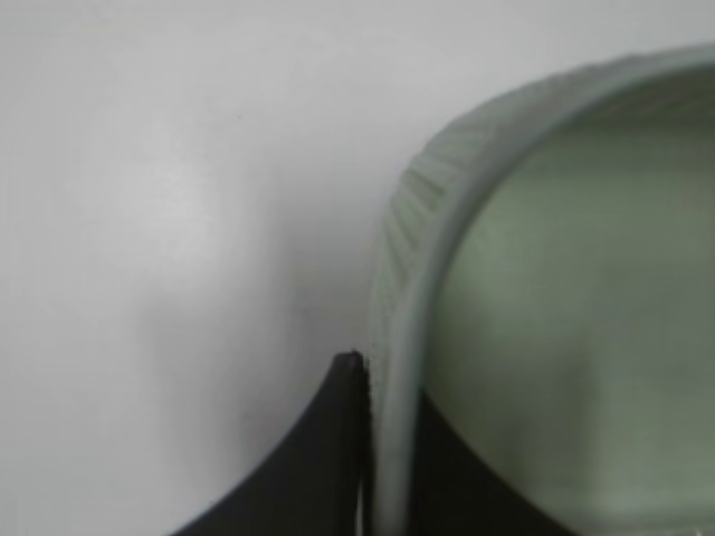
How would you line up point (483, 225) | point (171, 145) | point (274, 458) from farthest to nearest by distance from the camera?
point (171, 145), point (483, 225), point (274, 458)

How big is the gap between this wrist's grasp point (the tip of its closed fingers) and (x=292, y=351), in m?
0.122

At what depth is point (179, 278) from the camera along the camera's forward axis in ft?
0.739

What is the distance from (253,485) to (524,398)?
0.138m

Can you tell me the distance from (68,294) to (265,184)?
8.8 cm

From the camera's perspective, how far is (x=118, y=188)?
0.711ft

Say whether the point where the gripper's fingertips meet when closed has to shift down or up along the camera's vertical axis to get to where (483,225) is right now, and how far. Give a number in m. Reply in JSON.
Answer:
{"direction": "up", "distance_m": 0.044}

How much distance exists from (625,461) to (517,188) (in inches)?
4.06

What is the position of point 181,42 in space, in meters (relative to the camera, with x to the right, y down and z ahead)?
(-0.069, -0.081, 0.216)

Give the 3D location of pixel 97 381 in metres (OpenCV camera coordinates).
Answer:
(-0.105, 0.053, 0.223)

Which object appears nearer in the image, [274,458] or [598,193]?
[274,458]

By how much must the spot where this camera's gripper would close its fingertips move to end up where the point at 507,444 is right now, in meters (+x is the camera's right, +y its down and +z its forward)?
(0.049, 0.032, 0.069)

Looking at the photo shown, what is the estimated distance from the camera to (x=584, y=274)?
187 millimetres

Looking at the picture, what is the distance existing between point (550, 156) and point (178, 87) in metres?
0.142

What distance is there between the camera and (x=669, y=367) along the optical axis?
0.192m

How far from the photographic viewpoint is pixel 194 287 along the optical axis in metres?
0.227

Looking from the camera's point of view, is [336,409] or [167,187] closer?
[336,409]

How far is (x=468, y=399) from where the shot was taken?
0.614ft

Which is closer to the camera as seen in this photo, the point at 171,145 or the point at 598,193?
the point at 598,193

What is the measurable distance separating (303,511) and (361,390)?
3.9cm

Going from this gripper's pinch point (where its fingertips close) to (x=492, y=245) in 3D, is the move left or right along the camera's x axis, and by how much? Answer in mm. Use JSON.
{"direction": "right", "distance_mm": 42}

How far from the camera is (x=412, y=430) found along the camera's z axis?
0.086m

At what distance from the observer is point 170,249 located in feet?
0.732

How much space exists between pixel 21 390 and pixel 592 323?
0.710ft

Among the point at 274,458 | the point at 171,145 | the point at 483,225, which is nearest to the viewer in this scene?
the point at 274,458

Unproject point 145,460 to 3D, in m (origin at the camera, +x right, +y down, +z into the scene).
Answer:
(-0.088, 0.088, 0.230)

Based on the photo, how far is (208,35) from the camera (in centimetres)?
21.7
